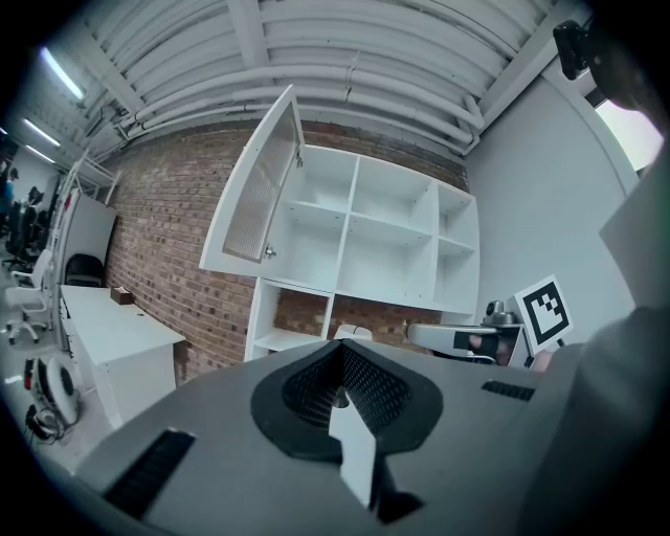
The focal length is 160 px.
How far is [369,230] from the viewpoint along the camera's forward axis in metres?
0.742

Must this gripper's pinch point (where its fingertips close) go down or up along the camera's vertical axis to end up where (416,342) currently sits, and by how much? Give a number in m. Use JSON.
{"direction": "down", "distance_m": 0.031}

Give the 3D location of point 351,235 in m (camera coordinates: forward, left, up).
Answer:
(0.837, -0.080, 0.167)

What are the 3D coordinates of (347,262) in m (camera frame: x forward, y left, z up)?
(0.827, -0.056, 0.020)

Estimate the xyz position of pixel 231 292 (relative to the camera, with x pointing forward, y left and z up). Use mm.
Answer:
(836, 623, -159)

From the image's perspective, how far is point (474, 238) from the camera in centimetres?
68.6

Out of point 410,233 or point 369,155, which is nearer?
point 410,233

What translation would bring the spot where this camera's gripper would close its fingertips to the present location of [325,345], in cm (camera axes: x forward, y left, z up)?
(-1.2, 1.5, 0.0)

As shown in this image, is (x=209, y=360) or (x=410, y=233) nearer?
(x=410, y=233)

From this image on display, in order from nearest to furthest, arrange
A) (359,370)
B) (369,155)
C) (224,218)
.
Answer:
(359,370) → (224,218) → (369,155)

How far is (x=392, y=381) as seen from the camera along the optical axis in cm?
6.3

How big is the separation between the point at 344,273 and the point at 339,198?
43.3cm

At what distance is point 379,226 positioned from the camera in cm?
67.5

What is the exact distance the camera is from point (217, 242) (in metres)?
0.297

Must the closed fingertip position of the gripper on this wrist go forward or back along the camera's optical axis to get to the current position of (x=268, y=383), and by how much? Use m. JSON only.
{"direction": "back", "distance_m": 0.054}

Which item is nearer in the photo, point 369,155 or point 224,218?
point 224,218

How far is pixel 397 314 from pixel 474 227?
0.668m

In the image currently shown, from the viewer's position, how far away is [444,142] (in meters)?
0.931

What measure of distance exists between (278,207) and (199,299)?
82.0 cm

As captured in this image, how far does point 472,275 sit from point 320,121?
1541mm

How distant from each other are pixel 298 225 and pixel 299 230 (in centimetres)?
3.0

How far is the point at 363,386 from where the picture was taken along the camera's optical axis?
81mm

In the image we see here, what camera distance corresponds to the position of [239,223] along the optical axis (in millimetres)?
361

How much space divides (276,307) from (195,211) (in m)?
0.912

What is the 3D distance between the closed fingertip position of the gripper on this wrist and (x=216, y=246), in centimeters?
34.3

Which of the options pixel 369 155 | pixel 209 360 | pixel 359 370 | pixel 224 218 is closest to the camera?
pixel 359 370

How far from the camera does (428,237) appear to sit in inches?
25.93
